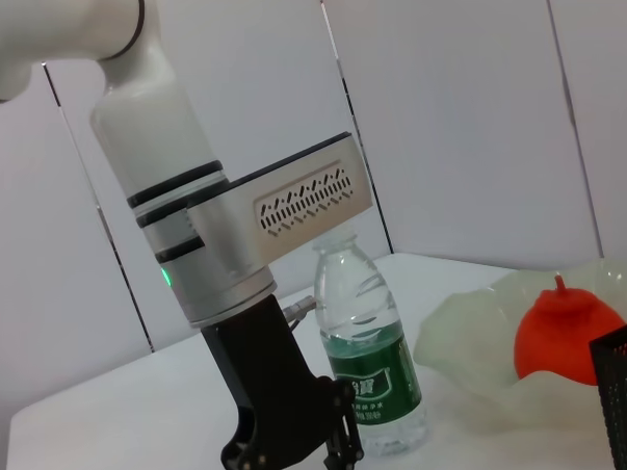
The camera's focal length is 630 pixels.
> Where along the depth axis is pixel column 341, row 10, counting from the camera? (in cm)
about 91.1 cm
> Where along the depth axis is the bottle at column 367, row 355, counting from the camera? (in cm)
about 43.8 cm
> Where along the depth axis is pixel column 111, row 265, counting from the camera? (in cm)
about 85.9 cm
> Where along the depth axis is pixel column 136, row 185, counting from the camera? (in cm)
about 33.4 cm
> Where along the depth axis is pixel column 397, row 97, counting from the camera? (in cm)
about 86.5 cm
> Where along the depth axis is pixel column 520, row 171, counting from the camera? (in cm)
about 71.8 cm
